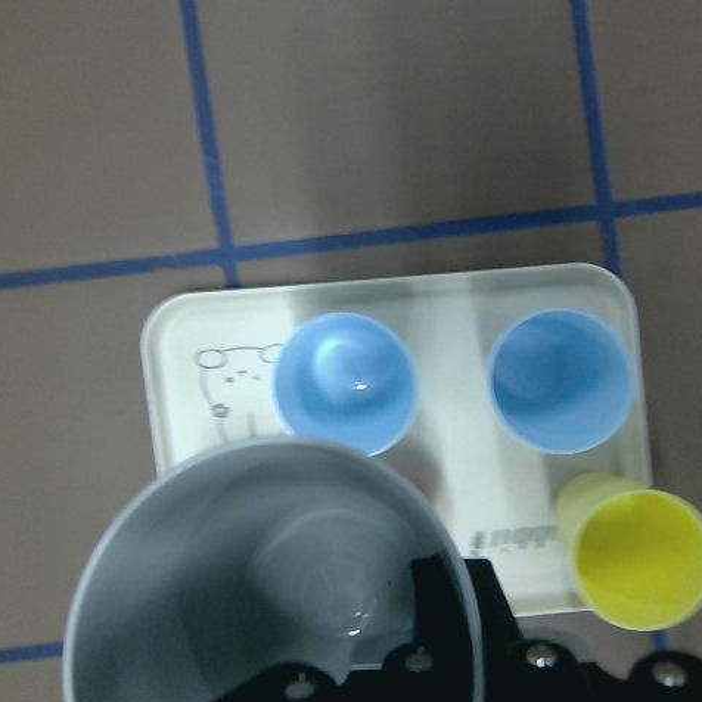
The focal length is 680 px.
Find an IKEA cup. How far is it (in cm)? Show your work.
Position in the image: (642, 549)
Edges: (607, 622), (653, 489)
Apparent size = sqrt((653 - 607)^2 + (622 - 489)^2) = 141 px
Real size: about 7.3 cm
Depth = focal length * real size / apparent size = 680 * 7.3 / 141 = 35.2 cm
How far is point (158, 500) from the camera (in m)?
0.156
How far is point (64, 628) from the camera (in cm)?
41.5
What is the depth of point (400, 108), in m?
0.404
